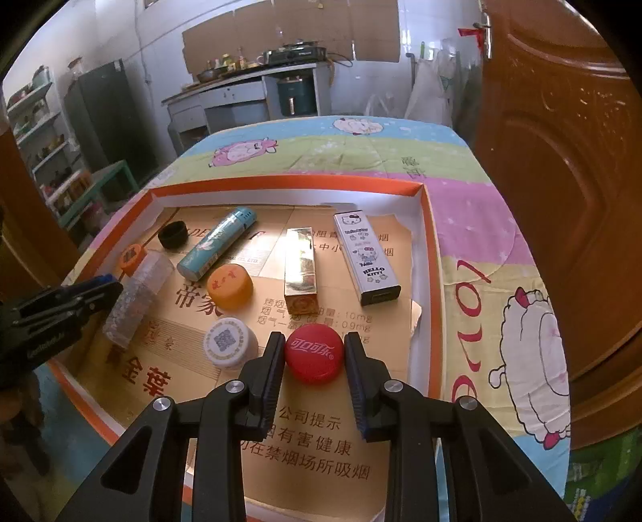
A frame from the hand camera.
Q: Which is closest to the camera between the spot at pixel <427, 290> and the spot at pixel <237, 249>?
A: spot at pixel <427, 290>
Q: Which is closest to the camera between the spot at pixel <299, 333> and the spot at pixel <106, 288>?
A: spot at pixel <299, 333>
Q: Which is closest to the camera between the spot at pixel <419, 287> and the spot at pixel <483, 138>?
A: spot at pixel <419, 287>
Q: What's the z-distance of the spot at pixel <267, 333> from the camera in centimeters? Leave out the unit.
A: 13.9
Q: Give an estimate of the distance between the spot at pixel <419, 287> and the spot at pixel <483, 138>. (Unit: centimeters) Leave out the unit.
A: 83.6
